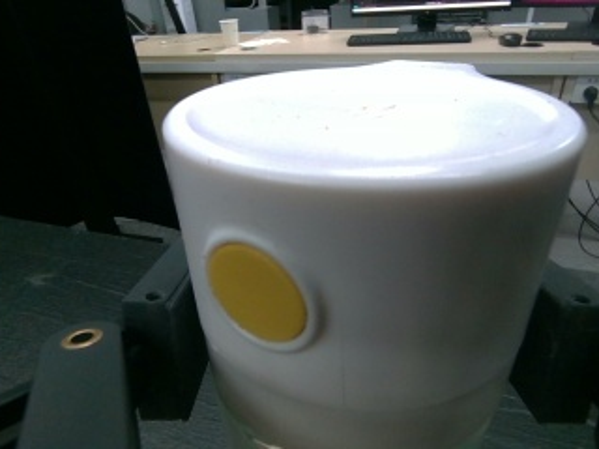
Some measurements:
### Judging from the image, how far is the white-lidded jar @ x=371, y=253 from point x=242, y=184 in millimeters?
Approximately 18 millimeters

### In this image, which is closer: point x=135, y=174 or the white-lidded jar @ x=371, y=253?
The white-lidded jar @ x=371, y=253

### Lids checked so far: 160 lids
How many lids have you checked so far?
160 lids

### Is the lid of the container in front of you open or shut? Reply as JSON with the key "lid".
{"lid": "shut"}

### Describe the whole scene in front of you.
A white container top with a round yellow button-like spot fills most of the view, with dark gripper parts on both sides of it. Behind it is a light wooden desk with computer equipment and a small cup, and a large black shape covers the upper left.

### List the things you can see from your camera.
I can see a large white-topped container, dark gripper parts, a desk, keyboards, a mouse, a paper cup and parts of monitors.

